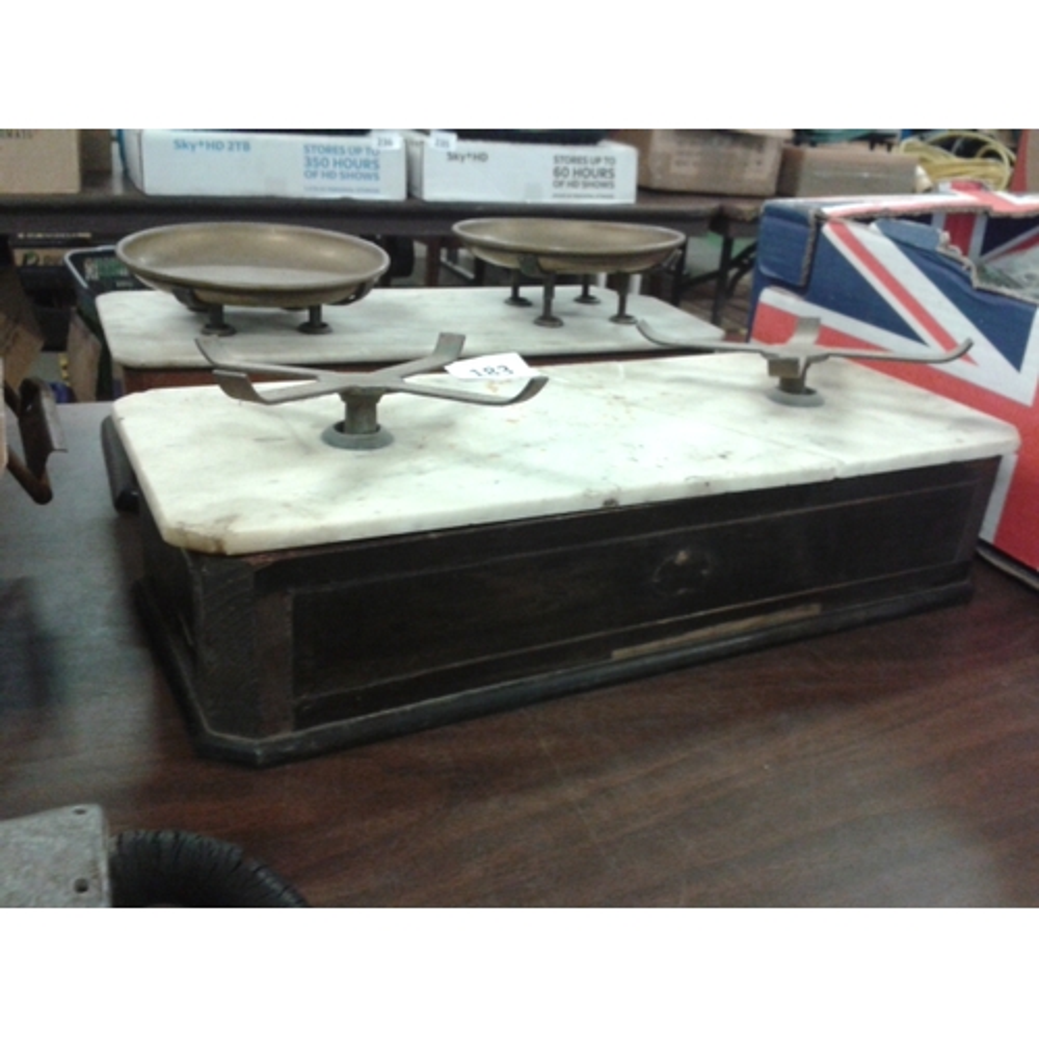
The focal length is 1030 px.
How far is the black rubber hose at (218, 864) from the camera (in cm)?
57.7
